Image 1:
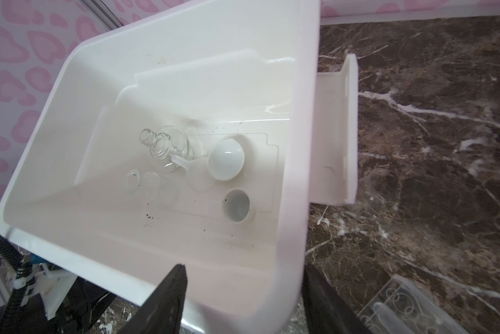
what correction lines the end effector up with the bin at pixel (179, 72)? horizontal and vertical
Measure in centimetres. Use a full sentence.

Before approaching the bin at pixel (179, 72), the arm must first move 8.3cm to the left and 8.1cm up.

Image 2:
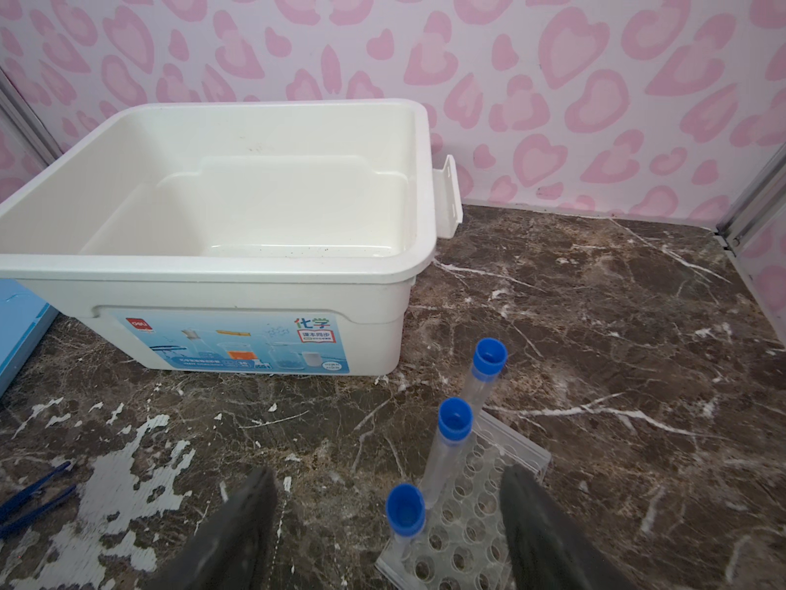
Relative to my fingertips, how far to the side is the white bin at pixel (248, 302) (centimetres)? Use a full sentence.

Taken left-right from the claw, the white bin at pixel (248, 302) is located 9.5cm to the left.

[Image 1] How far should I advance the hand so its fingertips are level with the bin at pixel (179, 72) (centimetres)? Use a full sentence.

Moving straight along its axis, the tool tip reaches the level of the bin at pixel (179, 72) after 22.3cm.

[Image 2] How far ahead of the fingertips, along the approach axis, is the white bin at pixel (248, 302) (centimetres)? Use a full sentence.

Depth-wise, along the approach, the white bin at pixel (248, 302) lies in front of the fingers by 14.9cm.

